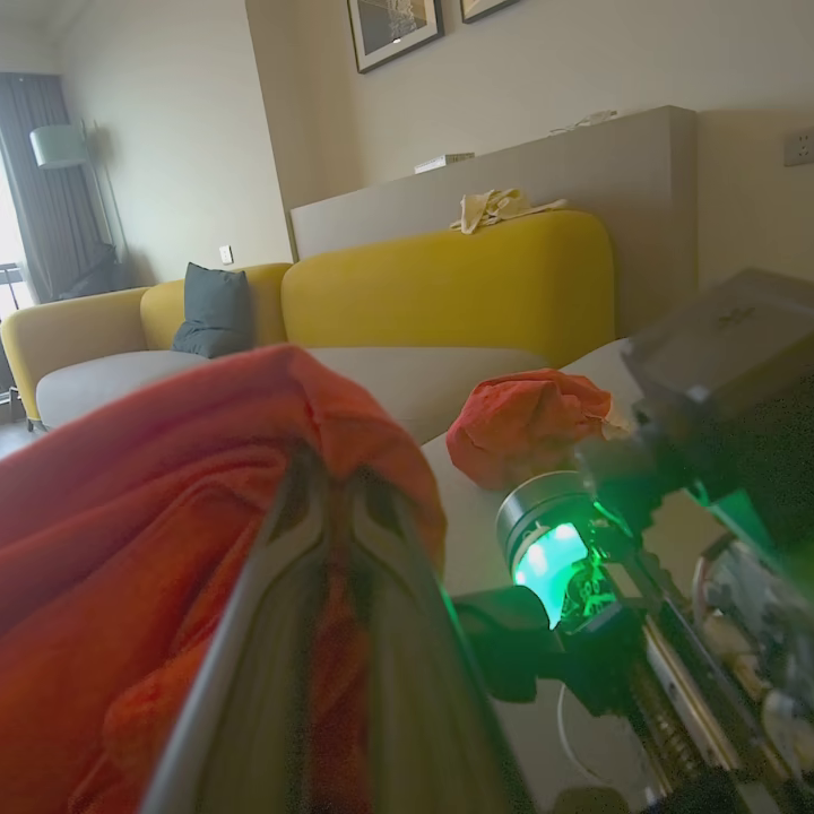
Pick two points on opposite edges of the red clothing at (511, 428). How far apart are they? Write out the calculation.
Real size: about 18.7 cm
Opposite edges: (450, 453), (606, 392)
Size in pixels = sqrt((606 - 450)^2 + (453 - 392)^2) = 168 px
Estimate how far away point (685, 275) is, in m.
1.467
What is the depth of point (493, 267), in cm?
141.1
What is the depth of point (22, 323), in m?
2.586
